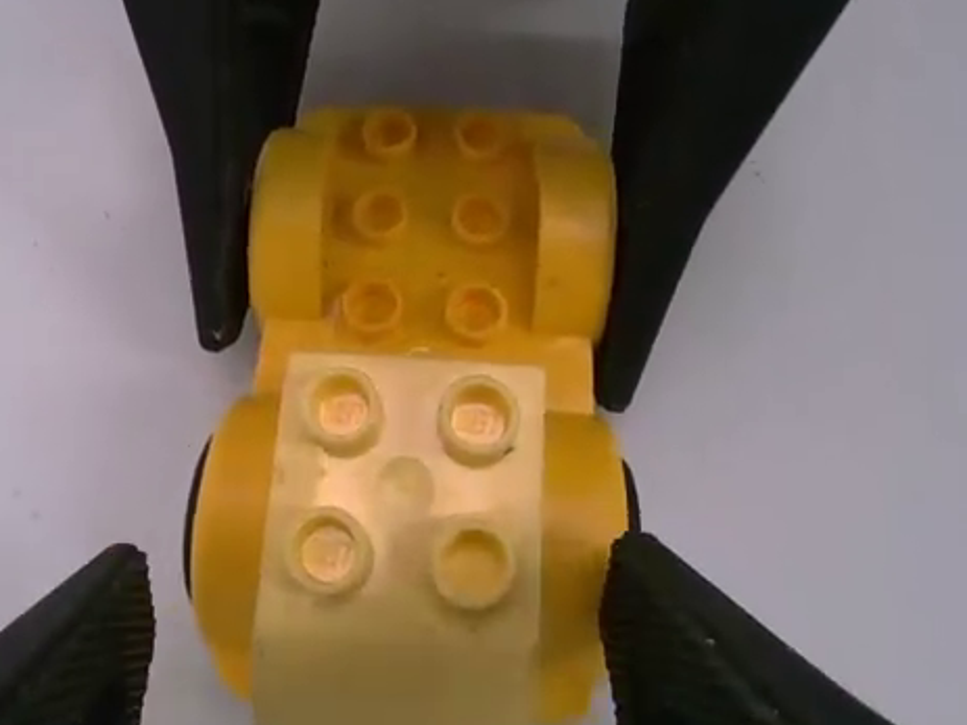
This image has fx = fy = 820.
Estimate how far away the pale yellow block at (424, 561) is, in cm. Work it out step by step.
Actual size ≈ 3.1 cm
Opposite edges: (264, 555), (539, 566)
Size in the image = √((539 − 264)² + (566 − 555)²) = 275 px
Depth = focal length × actual size / size in the image = 820 × 3.1 / 275 = 9.2 cm
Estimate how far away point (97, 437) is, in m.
0.143
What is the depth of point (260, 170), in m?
0.127
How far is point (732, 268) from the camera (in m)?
0.149
